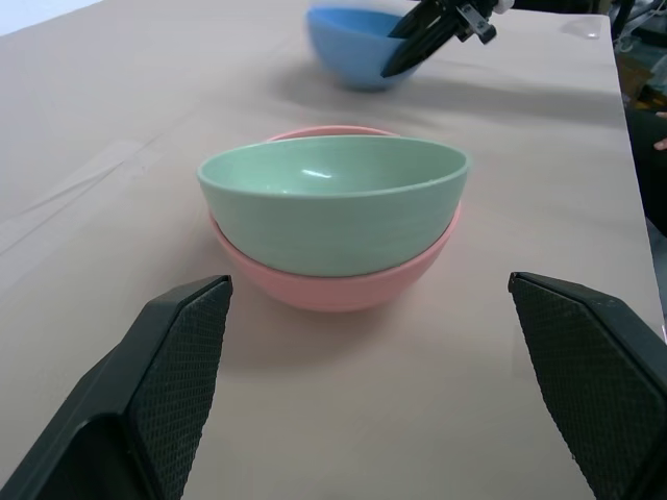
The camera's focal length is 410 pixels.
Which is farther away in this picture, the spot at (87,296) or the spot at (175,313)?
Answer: The spot at (87,296).
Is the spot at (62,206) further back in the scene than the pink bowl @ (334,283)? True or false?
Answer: True.
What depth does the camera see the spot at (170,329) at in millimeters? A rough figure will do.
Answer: Approx. 69 millimetres.
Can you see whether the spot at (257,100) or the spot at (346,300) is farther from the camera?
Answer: The spot at (257,100).
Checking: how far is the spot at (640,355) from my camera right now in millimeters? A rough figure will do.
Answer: Approx. 62 millimetres.
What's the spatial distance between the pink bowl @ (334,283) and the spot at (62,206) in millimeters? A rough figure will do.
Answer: Approx. 251 millimetres.
